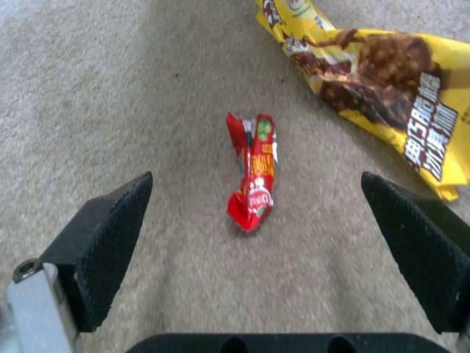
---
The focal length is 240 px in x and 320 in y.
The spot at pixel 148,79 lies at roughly 235 millimetres from the camera.
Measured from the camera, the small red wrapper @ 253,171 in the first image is 176 millimetres away.
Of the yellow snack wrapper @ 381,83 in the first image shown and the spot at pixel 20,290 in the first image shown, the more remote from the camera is the yellow snack wrapper @ 381,83 in the first image shown.
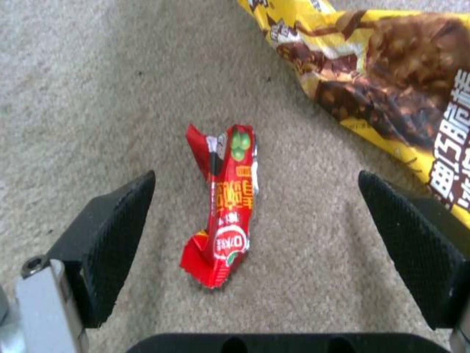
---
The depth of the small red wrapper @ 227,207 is 130 millimetres.
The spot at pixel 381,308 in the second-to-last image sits 152 millimetres from the camera.
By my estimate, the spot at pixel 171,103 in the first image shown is 222 millimetres from the camera.
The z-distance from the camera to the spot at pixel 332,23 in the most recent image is 145 millimetres.
